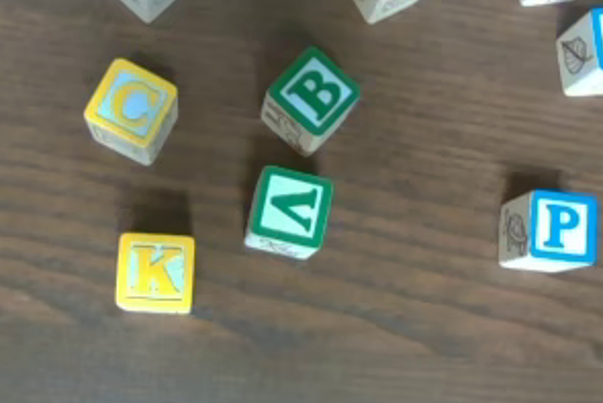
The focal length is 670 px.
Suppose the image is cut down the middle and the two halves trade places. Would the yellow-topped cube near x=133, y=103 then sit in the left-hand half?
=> No.
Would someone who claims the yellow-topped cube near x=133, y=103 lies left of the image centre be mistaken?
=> No.
